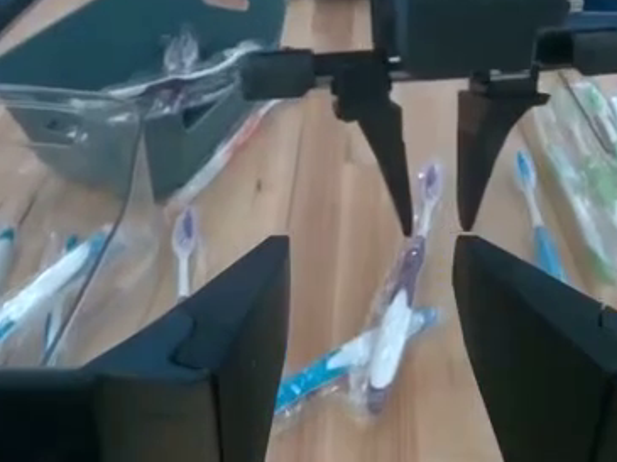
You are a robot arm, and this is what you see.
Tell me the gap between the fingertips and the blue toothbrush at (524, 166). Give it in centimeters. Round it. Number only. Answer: 31
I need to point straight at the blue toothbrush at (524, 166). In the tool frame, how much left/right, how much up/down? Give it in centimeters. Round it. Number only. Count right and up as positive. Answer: (13, -8)
